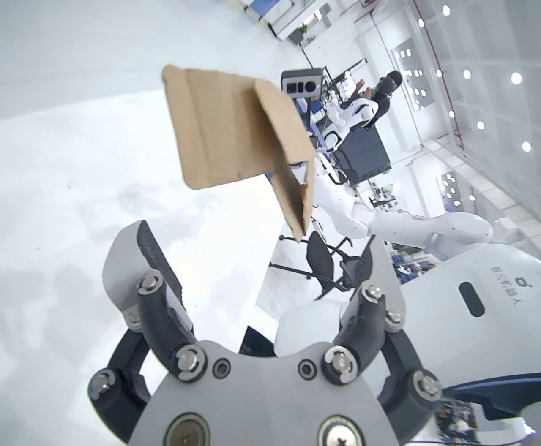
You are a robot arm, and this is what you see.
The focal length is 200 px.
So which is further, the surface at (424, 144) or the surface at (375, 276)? The surface at (424, 144)
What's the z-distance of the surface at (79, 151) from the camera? 0.339 meters
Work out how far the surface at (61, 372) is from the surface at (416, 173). 7.451 meters
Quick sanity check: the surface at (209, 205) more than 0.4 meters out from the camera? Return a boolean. True
